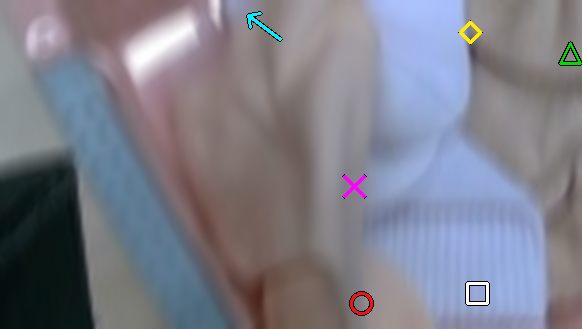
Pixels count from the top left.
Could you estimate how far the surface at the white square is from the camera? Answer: 221 millimetres.
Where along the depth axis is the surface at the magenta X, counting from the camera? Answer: 176 millimetres.
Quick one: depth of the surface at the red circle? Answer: 164 millimetres.
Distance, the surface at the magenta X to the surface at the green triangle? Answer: 104 millimetres.
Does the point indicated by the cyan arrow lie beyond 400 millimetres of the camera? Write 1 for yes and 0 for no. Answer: 0
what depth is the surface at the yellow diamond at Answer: 242 millimetres.
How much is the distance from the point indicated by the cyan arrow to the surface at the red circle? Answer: 96 millimetres.
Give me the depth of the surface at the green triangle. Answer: 234 millimetres.
